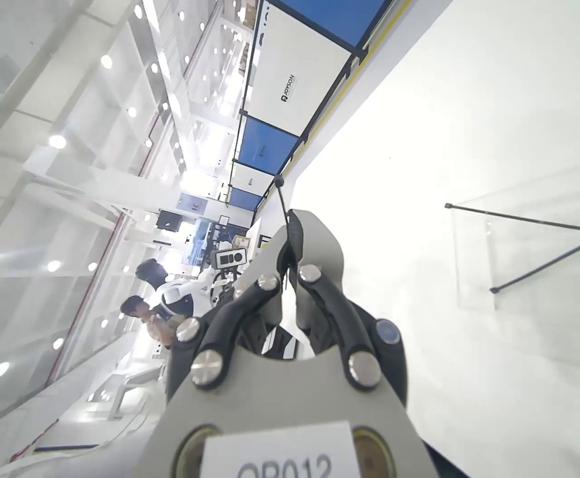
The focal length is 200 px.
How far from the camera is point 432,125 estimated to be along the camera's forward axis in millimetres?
291

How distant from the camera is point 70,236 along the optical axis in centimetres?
328.5

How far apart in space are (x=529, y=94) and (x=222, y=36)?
21.073 feet

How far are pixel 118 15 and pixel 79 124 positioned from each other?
5.074ft

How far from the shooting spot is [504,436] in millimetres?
141

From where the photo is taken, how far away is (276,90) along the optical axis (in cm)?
242.4

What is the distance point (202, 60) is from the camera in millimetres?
4534

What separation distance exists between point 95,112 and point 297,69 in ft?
10.002

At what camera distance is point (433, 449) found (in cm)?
17.7

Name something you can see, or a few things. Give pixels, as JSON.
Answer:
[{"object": "black zip tie", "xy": [283, 199]}, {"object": "clear sheet", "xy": [471, 281]}]

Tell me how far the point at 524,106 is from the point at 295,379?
29.8cm

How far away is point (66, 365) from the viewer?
3.429 metres

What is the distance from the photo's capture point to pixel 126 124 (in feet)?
11.602

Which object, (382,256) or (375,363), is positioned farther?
(382,256)

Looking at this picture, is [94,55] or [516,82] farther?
[94,55]

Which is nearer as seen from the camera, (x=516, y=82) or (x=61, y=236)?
(x=516, y=82)

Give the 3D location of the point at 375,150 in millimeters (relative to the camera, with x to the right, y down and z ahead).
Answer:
(150, -151, 407)

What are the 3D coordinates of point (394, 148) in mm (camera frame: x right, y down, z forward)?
(165, -135, 355)
